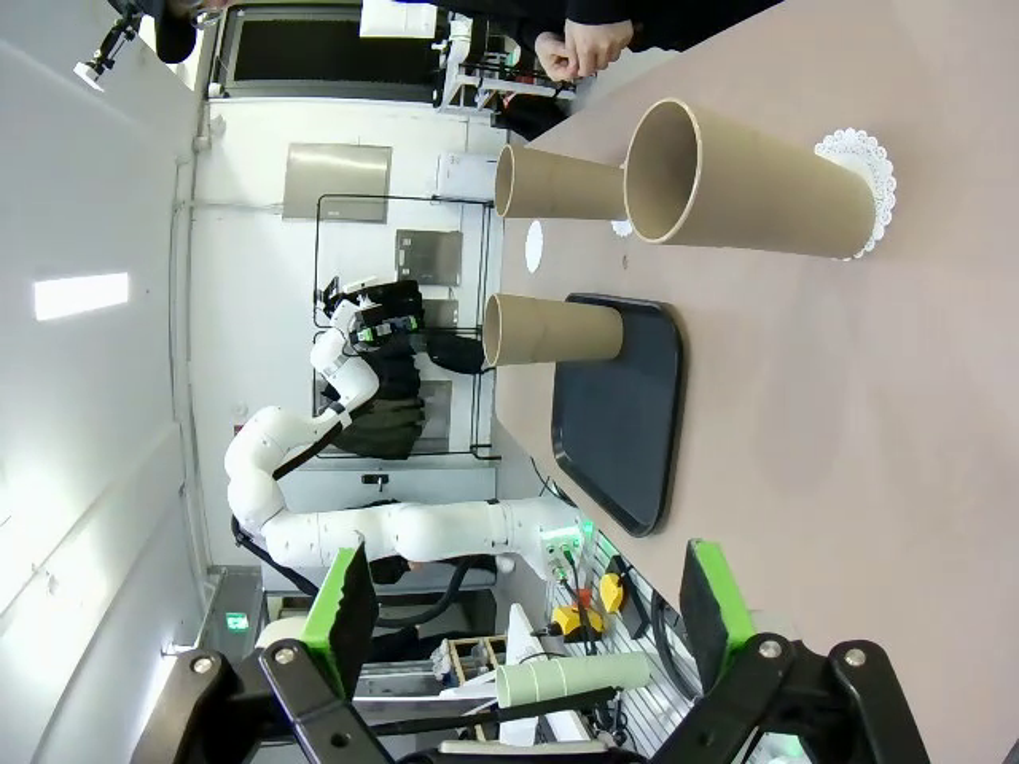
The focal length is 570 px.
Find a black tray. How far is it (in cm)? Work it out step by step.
Pixel: (616, 409)
Edges: (607, 512), (627, 299)
Size in the image = sqrt((627 - 607)^2 + (512 - 299)^2) = 214 px
Real size ≈ 26.6 cm
Distance from the camera = focal length * real size / size in the image = 570 * 26.6 / 214 = 70.9 cm
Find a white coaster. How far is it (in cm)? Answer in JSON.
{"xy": [854, 150], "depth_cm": 32.8}
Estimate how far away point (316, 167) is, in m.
3.877
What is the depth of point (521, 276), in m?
1.104
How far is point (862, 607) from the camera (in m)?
0.328
